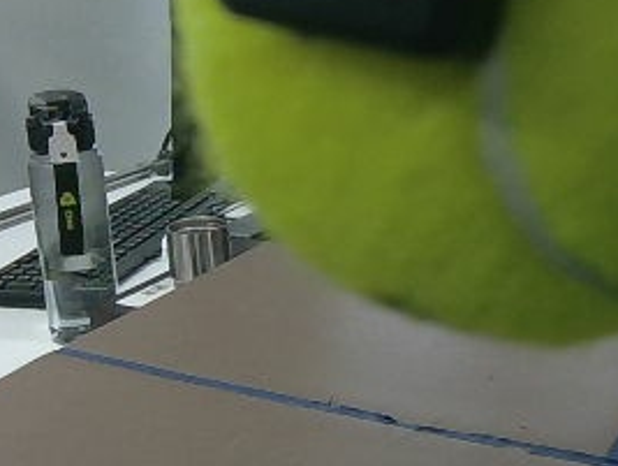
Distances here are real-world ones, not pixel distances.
* **the spot at pixel (207,8)–the spot at pixel (267,402) distance:** 60.7 cm.
* **nearer to lens (the spot at pixel (392,388) / the spot at pixel (221,154)):** The spot at pixel (221,154).
* **estimated depth of the spot at pixel (547,330):** 10.7 cm.
* **the spot at pixel (473,144) camera range:** 9.2 cm.
* **deeper of the spot at pixel (267,402) and the spot at pixel (207,8):** The spot at pixel (267,402).
* **the spot at pixel (489,395) depth value:** 66.4 cm.
